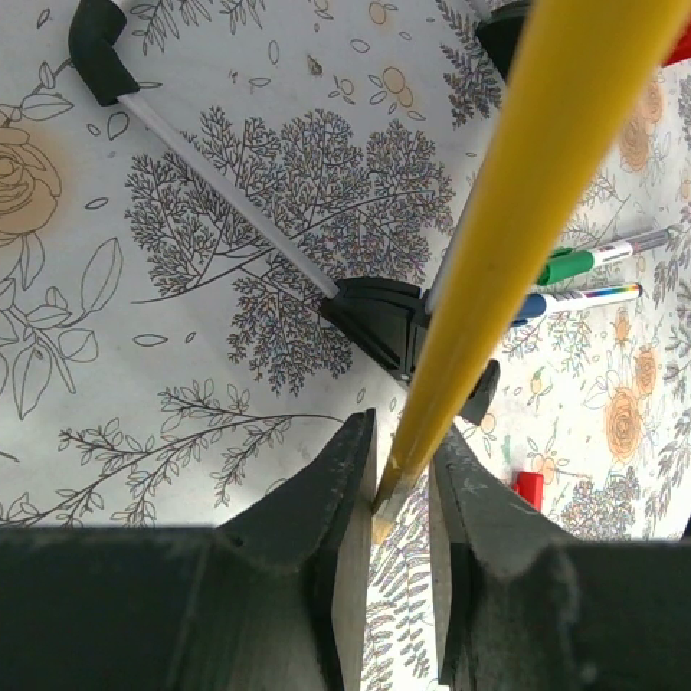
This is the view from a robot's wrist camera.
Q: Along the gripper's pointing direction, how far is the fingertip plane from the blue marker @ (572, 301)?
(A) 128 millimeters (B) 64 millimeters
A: (A) 128 millimeters
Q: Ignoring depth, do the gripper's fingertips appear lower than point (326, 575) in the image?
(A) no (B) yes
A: (A) no
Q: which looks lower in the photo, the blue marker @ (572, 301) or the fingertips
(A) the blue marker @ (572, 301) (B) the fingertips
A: (B) the fingertips
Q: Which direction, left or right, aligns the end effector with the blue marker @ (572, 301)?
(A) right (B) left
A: (A) right
